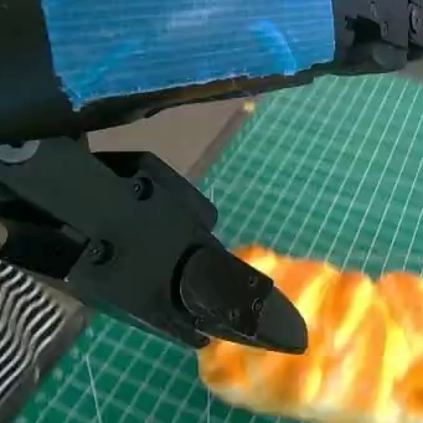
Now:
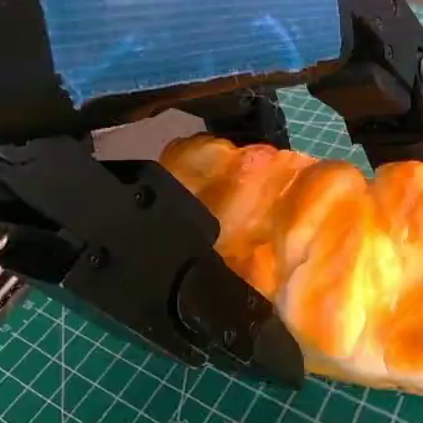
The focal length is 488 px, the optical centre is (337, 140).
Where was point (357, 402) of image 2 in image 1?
out of view
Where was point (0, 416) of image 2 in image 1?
out of view
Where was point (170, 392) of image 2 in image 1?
out of view
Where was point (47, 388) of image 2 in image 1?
out of view
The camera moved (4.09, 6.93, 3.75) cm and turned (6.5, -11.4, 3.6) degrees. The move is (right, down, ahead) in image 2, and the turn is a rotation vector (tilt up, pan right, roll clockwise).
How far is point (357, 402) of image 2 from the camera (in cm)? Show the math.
In image 1: out of view, so can't triangulate
Estimated depth ≈ 13.1 cm
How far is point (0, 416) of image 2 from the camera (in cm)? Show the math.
In image 1: out of view, so can't triangulate
Estimated depth ≈ 14.0 cm
